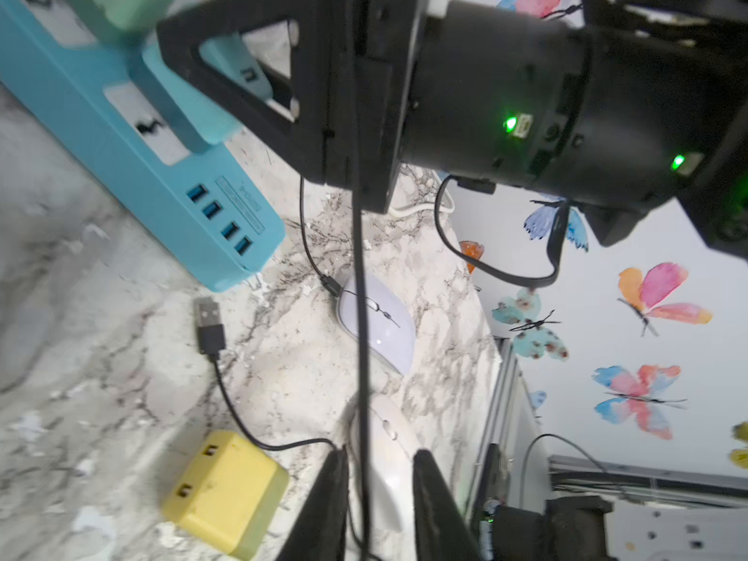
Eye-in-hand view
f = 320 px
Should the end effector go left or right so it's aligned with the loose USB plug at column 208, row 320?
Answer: left
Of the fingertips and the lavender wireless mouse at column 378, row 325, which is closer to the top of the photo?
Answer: the lavender wireless mouse at column 378, row 325
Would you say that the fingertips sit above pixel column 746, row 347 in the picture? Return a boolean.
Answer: false
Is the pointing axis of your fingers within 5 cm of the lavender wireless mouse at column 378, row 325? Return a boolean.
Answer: false
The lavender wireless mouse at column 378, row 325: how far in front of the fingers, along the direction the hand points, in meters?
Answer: 0.167 m
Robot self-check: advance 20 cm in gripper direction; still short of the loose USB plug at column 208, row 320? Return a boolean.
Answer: false
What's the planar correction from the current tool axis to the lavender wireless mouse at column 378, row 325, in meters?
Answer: right 0.004 m; down 0.069 m
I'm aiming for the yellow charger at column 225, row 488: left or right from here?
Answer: left
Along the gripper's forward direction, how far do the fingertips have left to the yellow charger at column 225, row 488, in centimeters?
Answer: 3.3 cm
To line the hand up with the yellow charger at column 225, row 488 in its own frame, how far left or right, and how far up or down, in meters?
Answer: left 0.071 m; down 0.065 m
